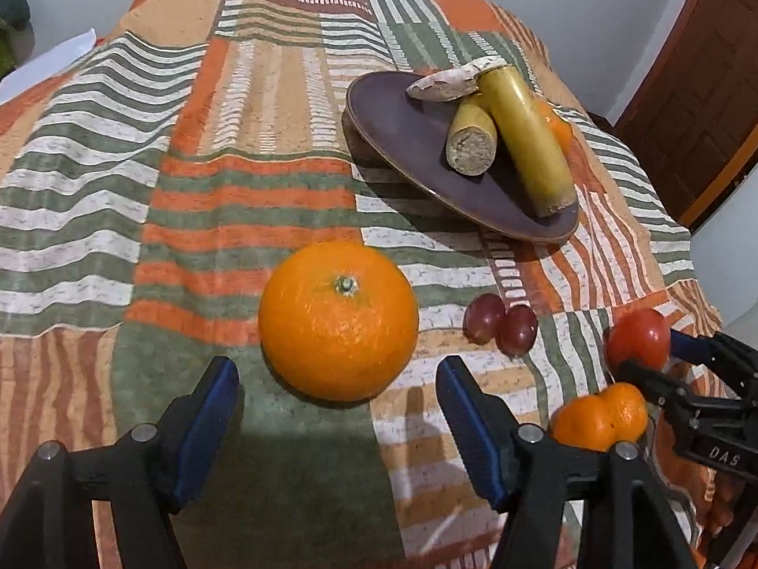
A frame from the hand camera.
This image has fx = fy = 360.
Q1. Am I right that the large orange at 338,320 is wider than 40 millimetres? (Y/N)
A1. Y

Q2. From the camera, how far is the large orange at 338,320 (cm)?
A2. Around 11.9 centimetres

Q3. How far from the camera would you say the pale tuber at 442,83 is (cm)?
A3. Around 23.6 centimetres

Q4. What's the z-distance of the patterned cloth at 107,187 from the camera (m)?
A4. Around 0.157 metres

